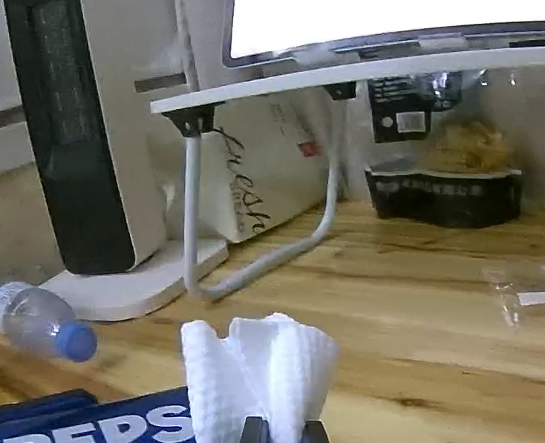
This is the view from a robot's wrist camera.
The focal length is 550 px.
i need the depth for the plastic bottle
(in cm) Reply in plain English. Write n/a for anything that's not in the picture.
The plastic bottle sits about 47.0 centimeters away.

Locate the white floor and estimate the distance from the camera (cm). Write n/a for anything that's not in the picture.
n/a

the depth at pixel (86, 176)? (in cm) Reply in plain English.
The depth is 59.1 centimeters.

